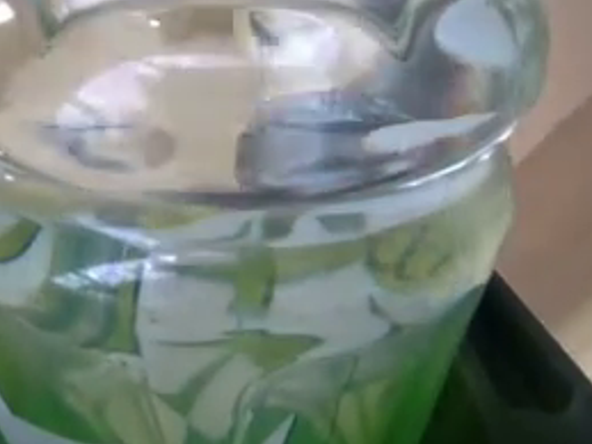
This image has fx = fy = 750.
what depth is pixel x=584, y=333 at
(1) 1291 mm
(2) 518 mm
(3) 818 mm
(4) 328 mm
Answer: 4
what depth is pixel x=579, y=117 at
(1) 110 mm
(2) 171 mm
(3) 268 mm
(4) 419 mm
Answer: 4
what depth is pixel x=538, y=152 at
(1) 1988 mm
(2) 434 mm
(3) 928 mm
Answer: 2
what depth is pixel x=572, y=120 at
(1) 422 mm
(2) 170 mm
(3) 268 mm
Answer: 1
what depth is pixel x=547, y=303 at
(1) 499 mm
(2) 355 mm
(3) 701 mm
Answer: 2
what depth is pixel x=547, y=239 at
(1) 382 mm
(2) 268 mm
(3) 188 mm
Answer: 1
